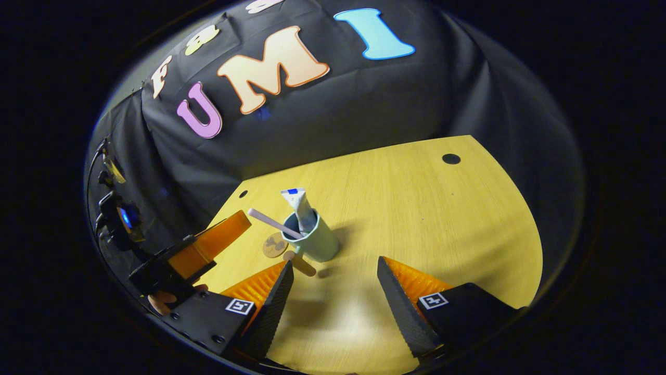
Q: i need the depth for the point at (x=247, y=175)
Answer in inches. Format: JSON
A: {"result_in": 30.9}
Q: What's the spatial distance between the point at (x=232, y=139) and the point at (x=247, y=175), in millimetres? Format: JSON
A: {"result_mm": 237}
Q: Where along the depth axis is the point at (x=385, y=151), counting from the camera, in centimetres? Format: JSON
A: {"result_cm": 51.9}
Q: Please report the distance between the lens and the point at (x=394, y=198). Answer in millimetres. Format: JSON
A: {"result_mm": 349}
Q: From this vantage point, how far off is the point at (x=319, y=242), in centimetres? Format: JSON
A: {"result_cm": 25.6}
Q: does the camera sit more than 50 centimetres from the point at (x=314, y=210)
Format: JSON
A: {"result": false}
